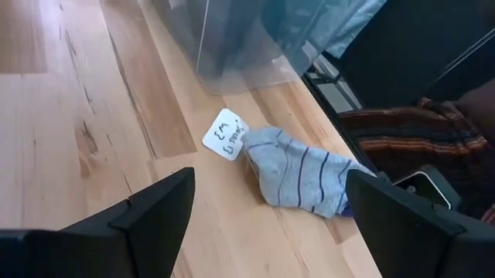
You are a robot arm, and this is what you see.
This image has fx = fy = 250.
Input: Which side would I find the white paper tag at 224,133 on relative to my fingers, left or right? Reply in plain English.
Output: For the white paper tag at 224,133, it's left.
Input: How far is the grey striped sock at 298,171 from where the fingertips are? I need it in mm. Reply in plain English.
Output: 144 mm from the fingertips.
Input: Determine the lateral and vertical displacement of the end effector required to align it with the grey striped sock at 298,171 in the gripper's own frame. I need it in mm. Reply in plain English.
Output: It's 38 mm to the right and 58 mm down in the gripper's frame.
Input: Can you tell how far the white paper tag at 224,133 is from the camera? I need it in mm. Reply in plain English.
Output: I'd estimate 258 mm.
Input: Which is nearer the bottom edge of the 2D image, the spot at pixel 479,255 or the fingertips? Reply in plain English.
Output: The spot at pixel 479,255 is nearer the bottom of the 2D image than the fingertips.
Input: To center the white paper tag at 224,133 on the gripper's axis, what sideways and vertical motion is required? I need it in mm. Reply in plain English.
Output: The sideways and vertical offset from the gripper's axis to the white paper tag at 224,133 is 36 mm to the left and 25 mm down.
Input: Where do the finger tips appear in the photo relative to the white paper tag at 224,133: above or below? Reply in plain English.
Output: The finger tips appear below the white paper tag at 224,133 in the photo.
